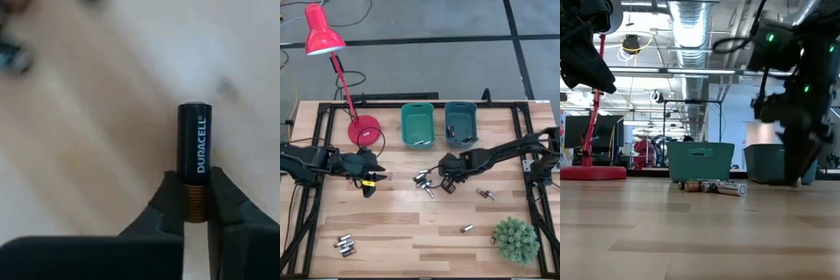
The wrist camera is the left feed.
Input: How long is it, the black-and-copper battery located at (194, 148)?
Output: Roughly 44 mm
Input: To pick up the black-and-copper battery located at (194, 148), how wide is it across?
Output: Roughly 13 mm
